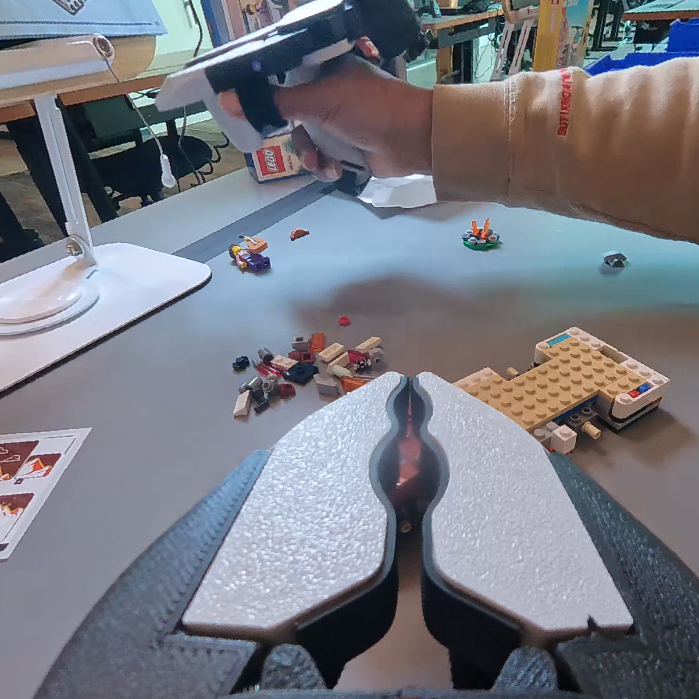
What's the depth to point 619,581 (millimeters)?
It's roughly 61 mm from the lens.

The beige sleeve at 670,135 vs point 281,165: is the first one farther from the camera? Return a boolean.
false

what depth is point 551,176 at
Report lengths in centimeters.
It's roughly 31.9 cm from the lens.

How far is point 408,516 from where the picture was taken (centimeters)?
Roughly 19.7 cm.

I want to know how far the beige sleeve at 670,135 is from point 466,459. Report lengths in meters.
0.294 m or so.

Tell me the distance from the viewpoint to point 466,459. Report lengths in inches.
Depth: 3.5 in.

